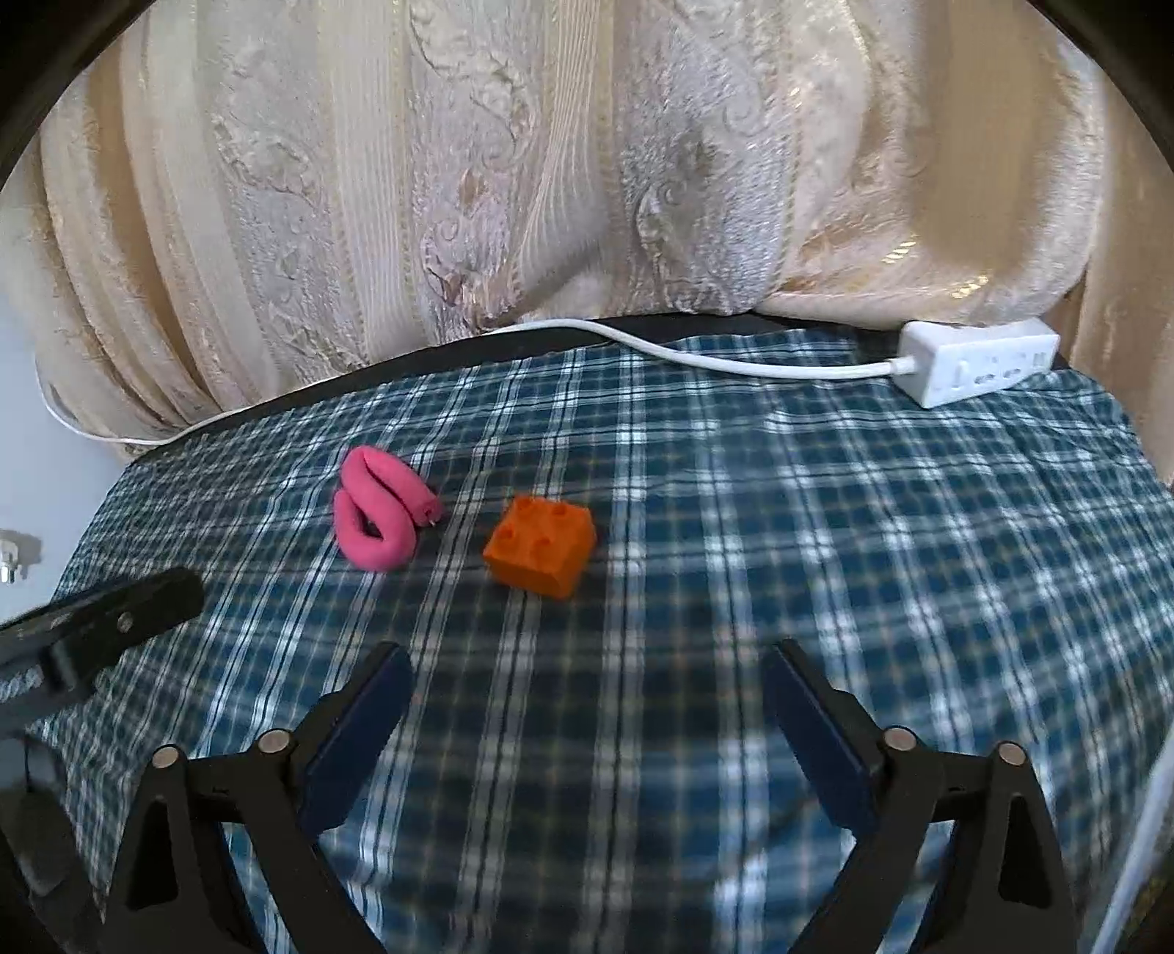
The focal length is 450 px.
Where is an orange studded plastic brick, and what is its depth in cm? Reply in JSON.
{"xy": [540, 548], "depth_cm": 16.0}
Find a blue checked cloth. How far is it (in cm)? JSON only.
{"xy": [585, 783], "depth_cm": 11.9}
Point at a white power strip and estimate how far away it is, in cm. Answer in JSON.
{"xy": [955, 362], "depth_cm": 18.3}
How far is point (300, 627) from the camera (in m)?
0.174
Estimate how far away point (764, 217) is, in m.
0.191
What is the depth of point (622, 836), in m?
0.106
